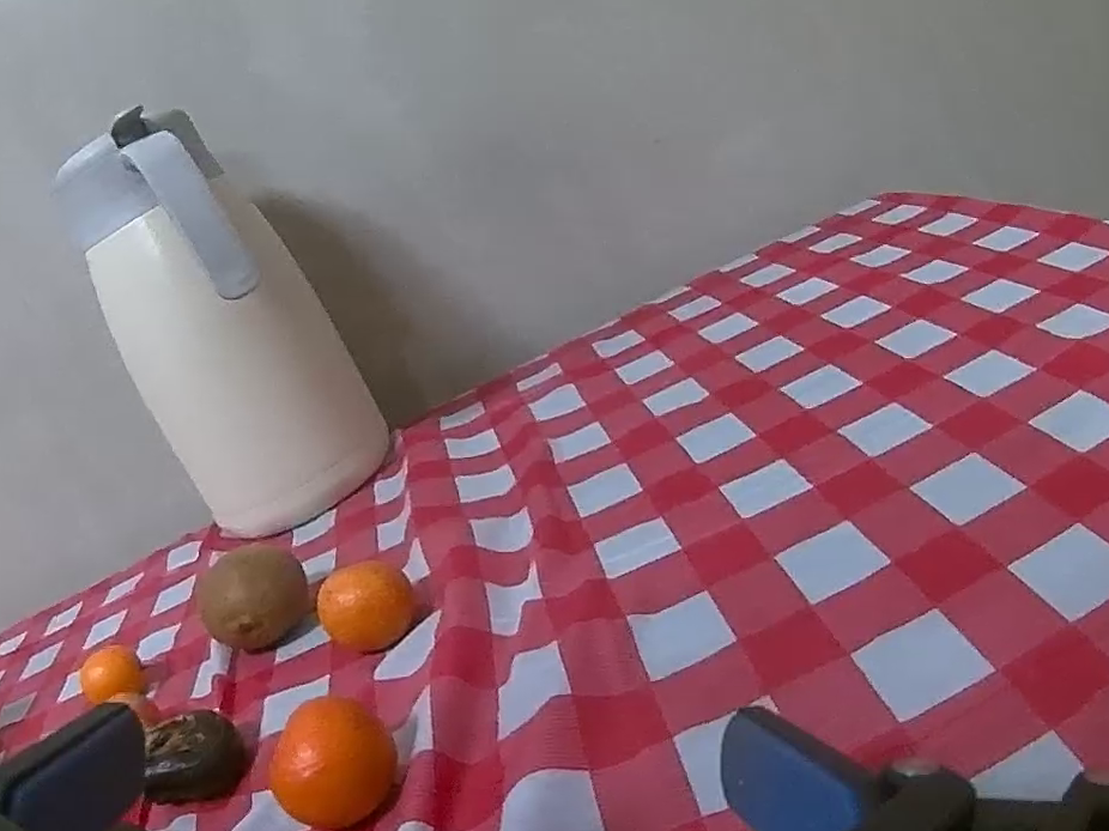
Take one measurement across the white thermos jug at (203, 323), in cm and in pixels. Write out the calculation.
Physical size ≈ 11.5 cm
Edge pixels: (127, 367), (297, 269)
Size in the image = √((297 - 127)² + (367 - 269)²) = 196 px
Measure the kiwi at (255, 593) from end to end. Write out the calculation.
Physical size ≈ 5.2 cm
Edge pixels: (210, 634), (295, 558)
Size in the image = √((295 - 210)² + (634 - 558)²) = 114 px
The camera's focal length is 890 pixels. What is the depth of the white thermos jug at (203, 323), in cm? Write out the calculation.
Depth = focal length × physical size / size in the image = 890 × 11.5 / 196 = 52.2 cm
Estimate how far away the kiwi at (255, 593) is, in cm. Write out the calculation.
Depth = focal length × physical size / size in the image = 890 × 5.2 / 114 = 40.6 cm
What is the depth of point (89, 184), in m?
0.46
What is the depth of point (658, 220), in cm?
60.5
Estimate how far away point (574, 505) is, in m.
0.38
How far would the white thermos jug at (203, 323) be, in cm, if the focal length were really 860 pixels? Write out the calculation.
Depth = focal length × physical size / size in the image = 860 × 11.5 / 196 = 50.5 cm
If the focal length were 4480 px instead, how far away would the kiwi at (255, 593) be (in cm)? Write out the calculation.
Depth = focal length × physical size / size in the image = 4480 × 5.2 / 114 = 204.4 cm
